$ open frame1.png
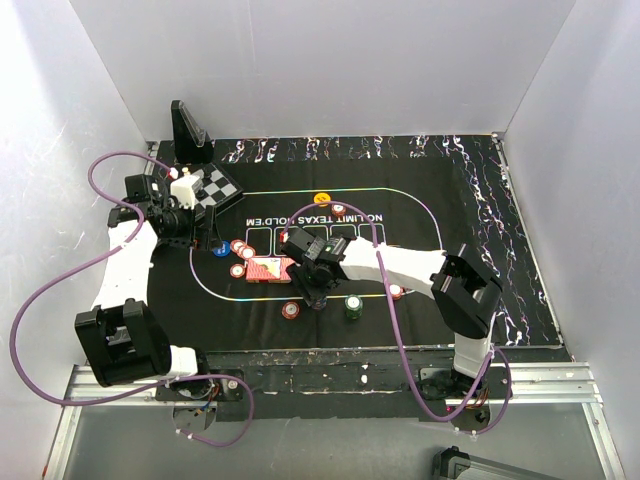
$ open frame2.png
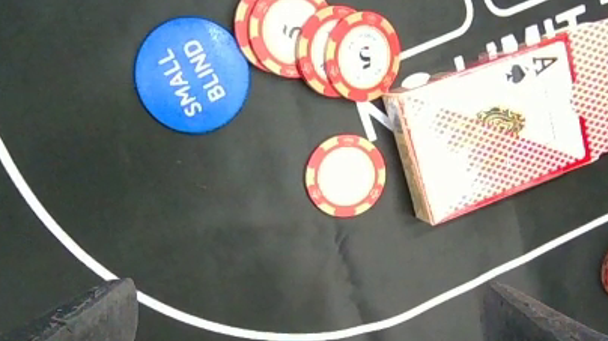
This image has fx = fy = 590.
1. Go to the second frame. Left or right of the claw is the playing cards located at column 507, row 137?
right
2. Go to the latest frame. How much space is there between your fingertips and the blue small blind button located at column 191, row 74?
approximately 14.4 cm
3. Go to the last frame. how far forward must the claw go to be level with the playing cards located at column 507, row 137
approximately 12.9 cm
